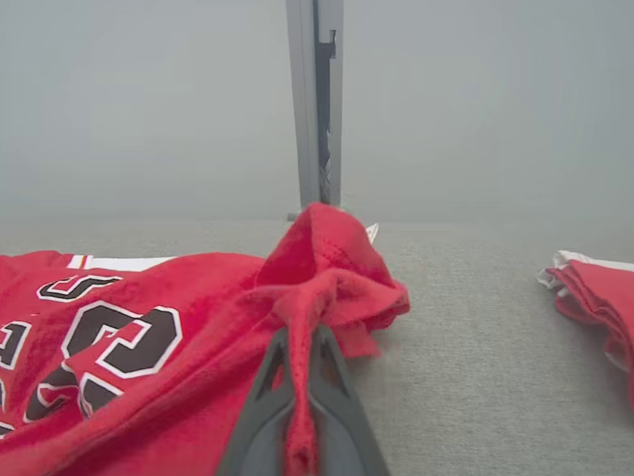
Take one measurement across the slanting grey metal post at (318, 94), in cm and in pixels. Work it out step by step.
Physical size ≈ 7.1 cm
Edges: (293, 94), (341, 94)
Apparent size = 341 - 293 = 48 px
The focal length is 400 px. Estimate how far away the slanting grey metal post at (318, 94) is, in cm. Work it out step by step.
Distance from the camera = focal length · physical size / apparent size = 400 · 7.1 / 48 = 59.2 cm
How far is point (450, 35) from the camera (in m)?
0.520
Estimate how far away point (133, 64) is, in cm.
58.3
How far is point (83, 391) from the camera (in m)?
0.177
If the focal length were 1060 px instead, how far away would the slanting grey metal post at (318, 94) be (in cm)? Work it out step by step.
Distance from the camera = focal length · physical size / apparent size = 1060 · 7.1 / 48 = 156.8 cm
